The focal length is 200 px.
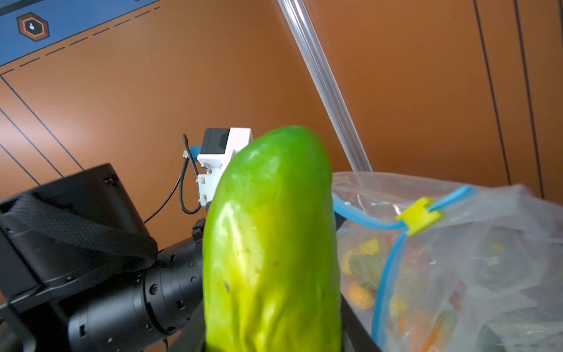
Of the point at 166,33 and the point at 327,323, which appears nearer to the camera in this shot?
the point at 327,323

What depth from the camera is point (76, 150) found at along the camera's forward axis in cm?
42.5

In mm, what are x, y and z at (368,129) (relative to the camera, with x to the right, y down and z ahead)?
(286, -123, 607)

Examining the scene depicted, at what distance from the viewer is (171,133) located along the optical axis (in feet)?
1.581

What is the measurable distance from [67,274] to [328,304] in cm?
14.9

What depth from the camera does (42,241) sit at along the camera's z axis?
0.361ft

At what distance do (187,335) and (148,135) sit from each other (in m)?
0.505

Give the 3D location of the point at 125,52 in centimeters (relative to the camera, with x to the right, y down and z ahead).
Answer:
(-33.2, -24.6, 43.4)

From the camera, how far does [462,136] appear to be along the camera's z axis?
414 mm

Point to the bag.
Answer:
(488, 243)

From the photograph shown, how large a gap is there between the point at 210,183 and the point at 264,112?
421 millimetres

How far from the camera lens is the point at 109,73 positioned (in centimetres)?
42.8

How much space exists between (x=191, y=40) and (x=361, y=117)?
1.652 feet

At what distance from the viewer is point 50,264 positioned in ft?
0.370

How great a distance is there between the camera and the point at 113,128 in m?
0.441

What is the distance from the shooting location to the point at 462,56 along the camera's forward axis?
0.346 m

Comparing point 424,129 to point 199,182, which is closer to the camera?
point 199,182

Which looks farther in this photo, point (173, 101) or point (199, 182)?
point (173, 101)
